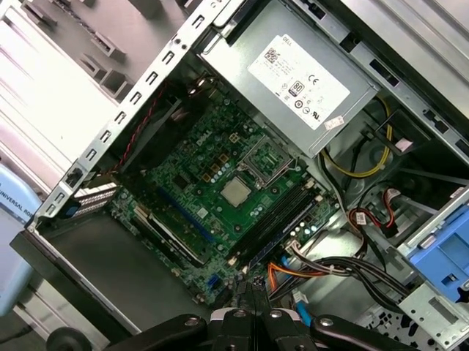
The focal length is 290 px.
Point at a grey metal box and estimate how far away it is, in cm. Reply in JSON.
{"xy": [233, 60], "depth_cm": 24.8}
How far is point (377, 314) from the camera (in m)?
0.40
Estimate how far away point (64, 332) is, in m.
0.48
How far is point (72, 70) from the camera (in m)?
0.41
